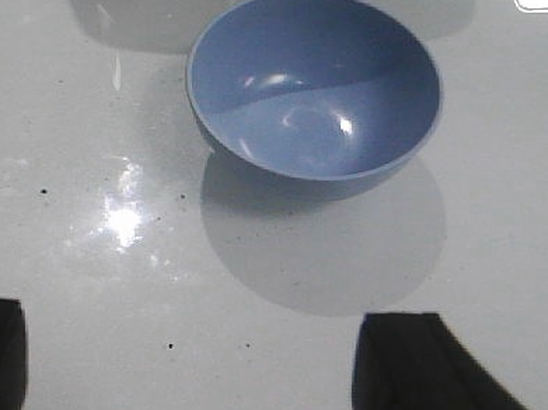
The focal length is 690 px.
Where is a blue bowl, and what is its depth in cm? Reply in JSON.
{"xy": [310, 84], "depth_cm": 42.6}
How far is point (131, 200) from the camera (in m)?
0.388
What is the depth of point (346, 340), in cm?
34.3
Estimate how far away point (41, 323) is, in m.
0.346
